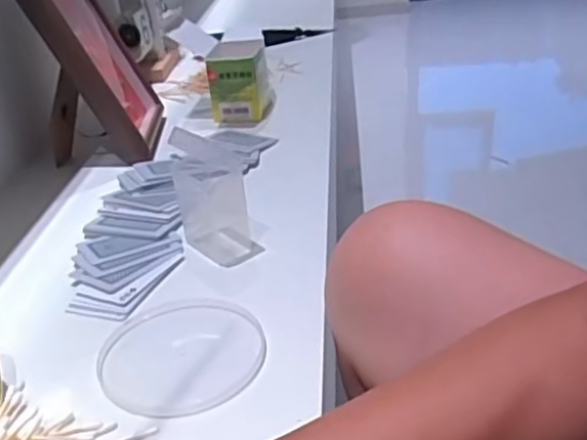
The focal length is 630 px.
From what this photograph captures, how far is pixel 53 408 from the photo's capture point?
1.324 ft

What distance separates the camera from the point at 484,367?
28.4cm

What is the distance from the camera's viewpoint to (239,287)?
515 millimetres

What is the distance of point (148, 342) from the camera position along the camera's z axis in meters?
0.451

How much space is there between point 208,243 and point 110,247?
90mm

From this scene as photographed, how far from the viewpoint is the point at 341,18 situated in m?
2.694

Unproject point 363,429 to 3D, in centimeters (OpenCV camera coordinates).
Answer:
(3.1, 9.4, 27.8)

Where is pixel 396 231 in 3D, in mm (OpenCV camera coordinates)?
(66, 8, 404)

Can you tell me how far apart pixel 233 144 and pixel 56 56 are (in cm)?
21.2

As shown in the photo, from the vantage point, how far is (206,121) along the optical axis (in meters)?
0.858

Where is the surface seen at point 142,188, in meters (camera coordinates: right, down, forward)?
(-0.158, -0.032, 0.663)

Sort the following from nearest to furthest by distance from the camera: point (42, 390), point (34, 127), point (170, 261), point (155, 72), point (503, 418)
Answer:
point (503, 418) → point (42, 390) → point (170, 261) → point (34, 127) → point (155, 72)

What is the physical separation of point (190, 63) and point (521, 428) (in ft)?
2.940

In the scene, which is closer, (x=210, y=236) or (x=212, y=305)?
(x=212, y=305)

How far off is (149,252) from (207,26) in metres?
1.376

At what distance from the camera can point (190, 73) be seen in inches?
40.70

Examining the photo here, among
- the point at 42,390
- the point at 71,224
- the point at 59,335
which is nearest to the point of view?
the point at 42,390

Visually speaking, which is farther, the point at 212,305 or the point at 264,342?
the point at 212,305

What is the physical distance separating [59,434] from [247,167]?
0.390 meters

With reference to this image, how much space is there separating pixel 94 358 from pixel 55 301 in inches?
3.60

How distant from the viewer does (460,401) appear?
0.276 meters

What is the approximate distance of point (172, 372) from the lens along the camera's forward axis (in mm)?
426

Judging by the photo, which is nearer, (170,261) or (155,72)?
(170,261)
